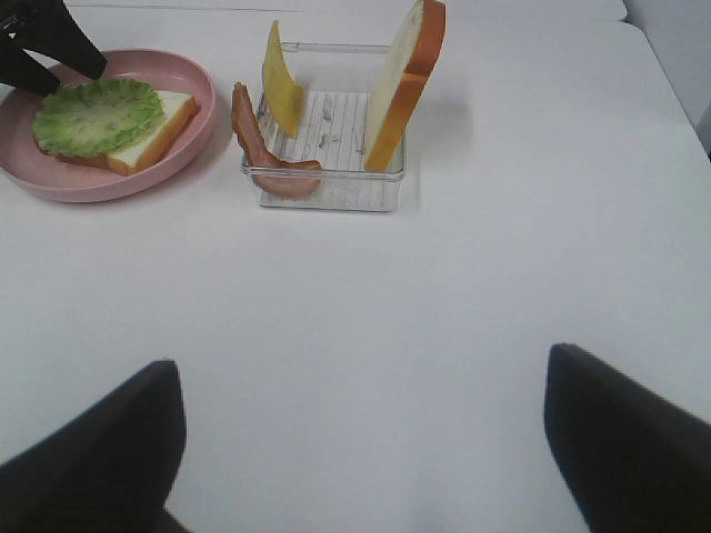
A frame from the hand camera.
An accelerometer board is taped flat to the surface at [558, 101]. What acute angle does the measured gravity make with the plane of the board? 90°
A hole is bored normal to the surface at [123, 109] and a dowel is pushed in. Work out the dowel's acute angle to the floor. 88°
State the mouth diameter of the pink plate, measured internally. 19 cm
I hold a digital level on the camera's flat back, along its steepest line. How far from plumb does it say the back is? 53°
